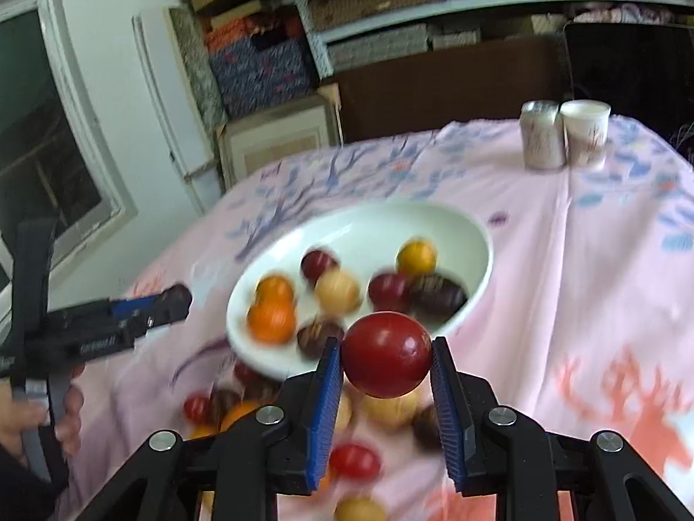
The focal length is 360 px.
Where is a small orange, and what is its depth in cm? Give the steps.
Location: (272, 321)
Endpoints: (271, 299), (271, 343)
Size in the image = 343 - 299 = 44 px
True size ~ 3.8 cm
Depth = focal length * true size / size in the image = 360 * 3.8 / 44 = 31.1 cm
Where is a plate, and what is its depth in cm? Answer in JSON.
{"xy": [367, 236], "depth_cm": 42.2}
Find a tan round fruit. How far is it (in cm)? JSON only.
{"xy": [360, 514], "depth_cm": 15.9}
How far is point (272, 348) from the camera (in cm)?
29.8
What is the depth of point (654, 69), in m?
0.79
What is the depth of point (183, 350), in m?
0.35
